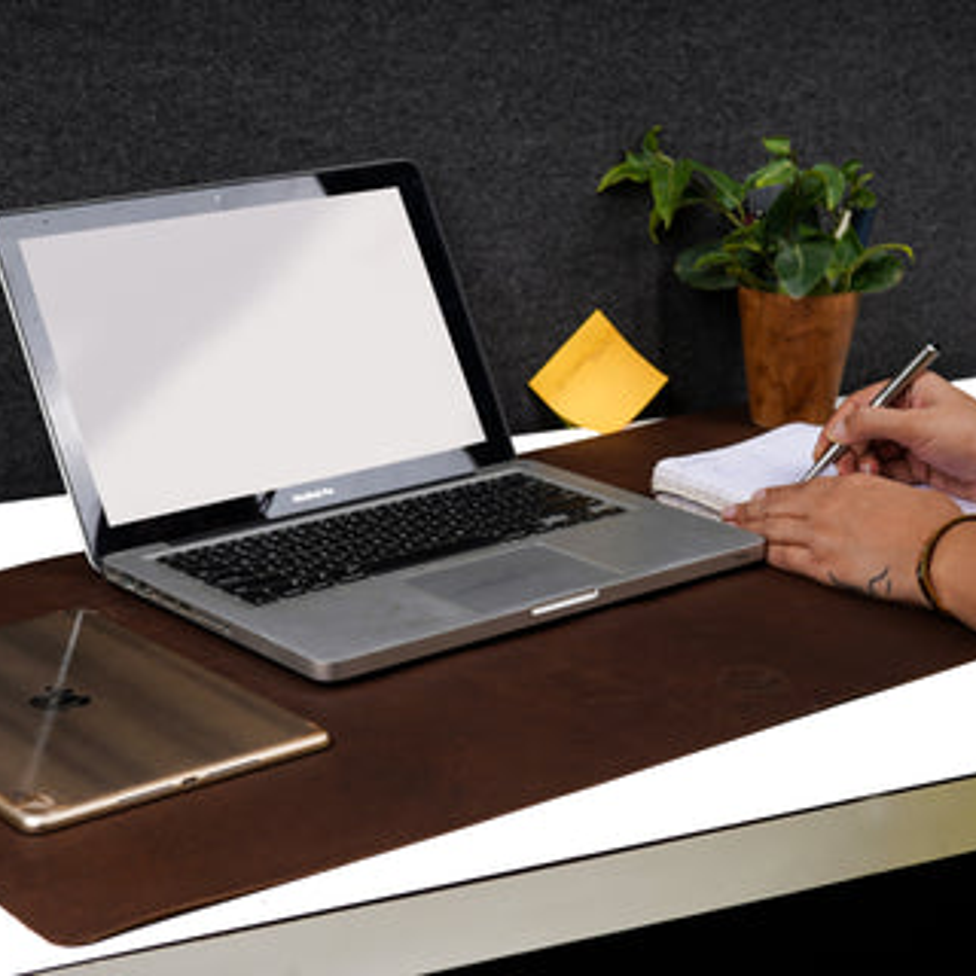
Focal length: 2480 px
Range to the gold tablet at (62,715)? -> Approx. 1.07m
Tell me how far into the scene the notepad page sits, measured from the camera. -> Approx. 1.36m
Depth of the pen at (879,401) from the viewer? -> Approx. 1.34m
Find the depth of the brown leather desk mat. -> Approx. 1.09m
Which lies at a shorter distance from the camera: the surface at (215,486) or the surface at (523,797)? -> The surface at (523,797)
Along the viewing direction, how far away is the laptop at (306,425)? -> Approx. 1.33m
Report the depth value at the laptop keyboard. -> Approx. 1.27m
